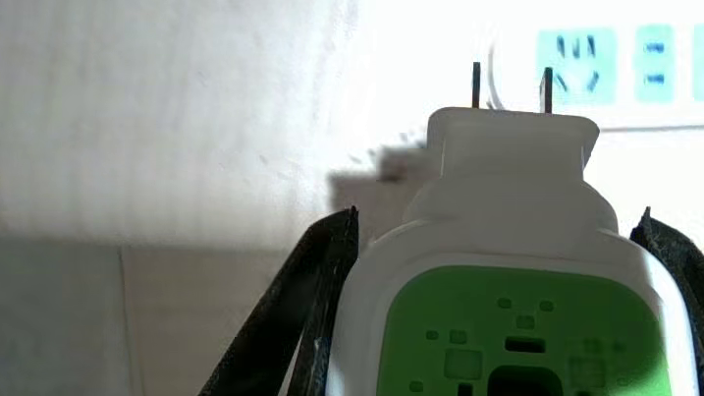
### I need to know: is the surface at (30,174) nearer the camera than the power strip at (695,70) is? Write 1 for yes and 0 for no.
0

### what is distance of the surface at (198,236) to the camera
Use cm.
~34.0 centimetres

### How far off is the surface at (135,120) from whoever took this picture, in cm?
~34.4 centimetres

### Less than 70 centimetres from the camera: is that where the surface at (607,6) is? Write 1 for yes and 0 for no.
1

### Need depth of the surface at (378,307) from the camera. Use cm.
~8.4 centimetres

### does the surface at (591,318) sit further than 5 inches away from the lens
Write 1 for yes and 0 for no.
0

